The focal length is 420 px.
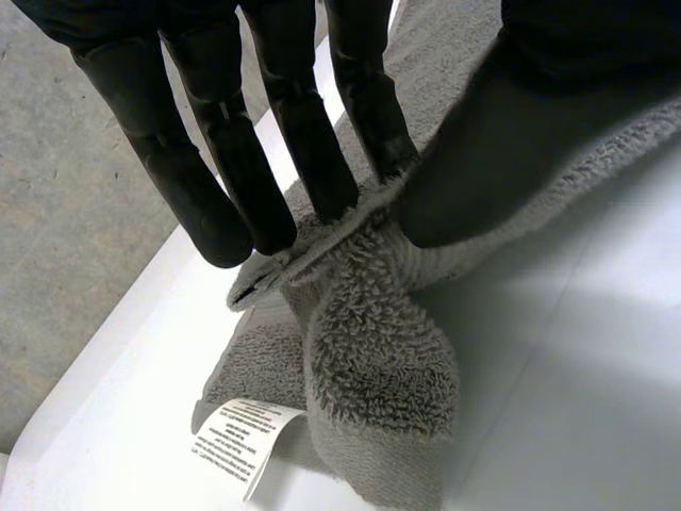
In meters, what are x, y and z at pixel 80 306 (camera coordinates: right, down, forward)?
(-0.339, 0.061, 0.539)

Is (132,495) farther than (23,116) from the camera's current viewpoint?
No

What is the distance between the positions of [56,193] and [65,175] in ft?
0.080

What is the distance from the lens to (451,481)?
123 millimetres

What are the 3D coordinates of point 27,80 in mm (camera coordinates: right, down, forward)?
(-360, -204, 474)

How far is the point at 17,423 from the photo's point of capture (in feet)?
1.709

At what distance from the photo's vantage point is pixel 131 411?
0.320 metres

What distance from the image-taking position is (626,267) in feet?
0.419

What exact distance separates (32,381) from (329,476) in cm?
54.4

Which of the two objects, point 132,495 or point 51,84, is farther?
point 51,84

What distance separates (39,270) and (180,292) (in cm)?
24.0

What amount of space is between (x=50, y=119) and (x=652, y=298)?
23.57 inches

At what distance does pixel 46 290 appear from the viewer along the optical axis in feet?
1.692

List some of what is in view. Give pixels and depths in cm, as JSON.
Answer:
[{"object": "white care label", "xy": [247, 435], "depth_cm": 14.7}]

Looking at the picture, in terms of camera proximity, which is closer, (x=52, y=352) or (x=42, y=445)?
(x=42, y=445)

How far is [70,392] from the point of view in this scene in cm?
46.7

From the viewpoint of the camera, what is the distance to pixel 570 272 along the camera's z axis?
0.138 m

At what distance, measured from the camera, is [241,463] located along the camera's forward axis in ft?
0.450
